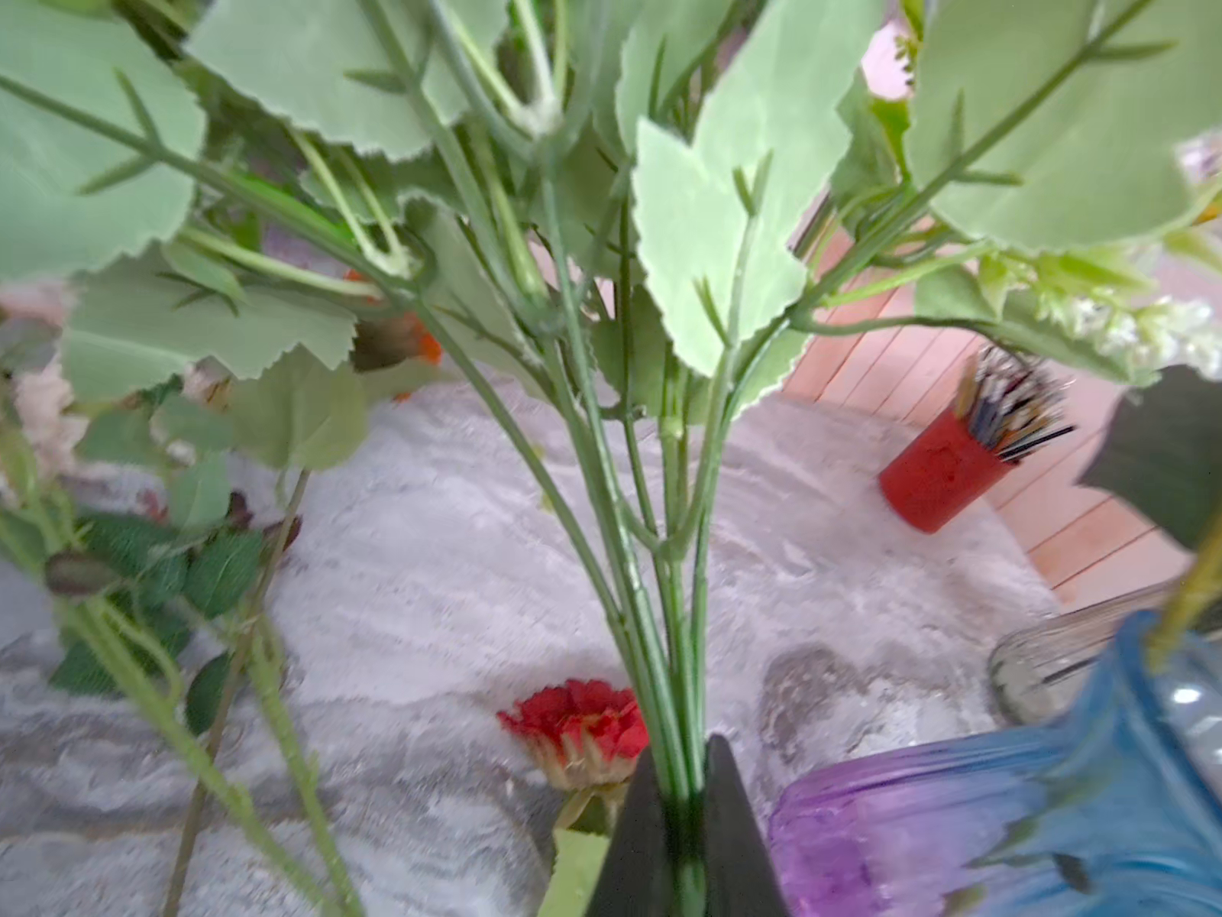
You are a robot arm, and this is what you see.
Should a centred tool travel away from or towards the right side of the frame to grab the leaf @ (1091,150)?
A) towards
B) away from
A)
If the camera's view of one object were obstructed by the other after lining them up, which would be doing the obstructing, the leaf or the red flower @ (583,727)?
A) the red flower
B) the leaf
B)
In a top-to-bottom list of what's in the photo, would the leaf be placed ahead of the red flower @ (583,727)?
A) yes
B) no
A)
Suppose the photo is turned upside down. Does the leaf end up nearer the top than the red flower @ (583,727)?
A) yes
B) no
B)
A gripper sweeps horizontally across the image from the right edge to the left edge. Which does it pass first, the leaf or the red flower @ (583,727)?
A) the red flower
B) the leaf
B)
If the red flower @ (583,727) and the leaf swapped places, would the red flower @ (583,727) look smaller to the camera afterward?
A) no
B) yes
A)
